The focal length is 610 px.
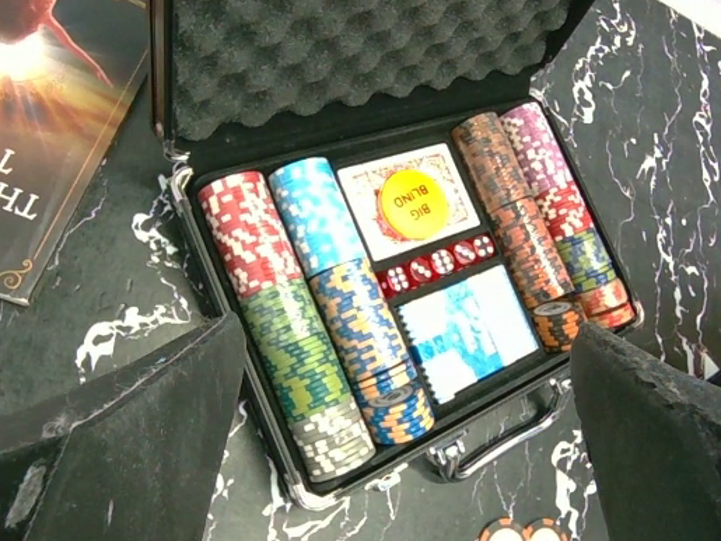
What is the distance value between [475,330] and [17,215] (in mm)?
277

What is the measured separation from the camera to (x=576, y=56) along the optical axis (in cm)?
55.1

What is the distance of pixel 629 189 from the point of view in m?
0.532

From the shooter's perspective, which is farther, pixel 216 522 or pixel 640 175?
pixel 640 175

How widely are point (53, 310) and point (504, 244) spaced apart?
284 mm

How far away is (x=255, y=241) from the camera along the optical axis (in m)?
0.344

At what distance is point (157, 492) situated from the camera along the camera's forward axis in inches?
4.13

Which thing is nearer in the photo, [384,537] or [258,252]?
[258,252]

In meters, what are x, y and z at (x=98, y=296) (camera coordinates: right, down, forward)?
(-0.146, 0.014, 0.352)

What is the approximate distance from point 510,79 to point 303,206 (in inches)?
8.08

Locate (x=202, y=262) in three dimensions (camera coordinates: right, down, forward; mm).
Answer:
(-87, -4, 344)

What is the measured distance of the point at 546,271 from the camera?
1.359 ft

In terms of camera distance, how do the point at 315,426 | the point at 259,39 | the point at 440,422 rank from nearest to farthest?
the point at 259,39 → the point at 315,426 → the point at 440,422

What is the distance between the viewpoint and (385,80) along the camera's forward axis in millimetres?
387

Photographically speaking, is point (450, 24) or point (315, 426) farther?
point (450, 24)

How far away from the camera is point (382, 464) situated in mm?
349

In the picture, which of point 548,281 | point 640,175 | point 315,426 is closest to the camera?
point 315,426

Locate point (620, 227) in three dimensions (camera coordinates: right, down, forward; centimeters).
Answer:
(23.0, -3.8, 51.5)

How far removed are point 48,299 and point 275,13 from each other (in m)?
0.196

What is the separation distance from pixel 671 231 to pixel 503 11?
0.280m

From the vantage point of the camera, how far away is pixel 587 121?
53.4 cm

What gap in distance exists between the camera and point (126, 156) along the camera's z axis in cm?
37.7

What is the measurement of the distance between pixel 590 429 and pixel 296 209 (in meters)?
0.259
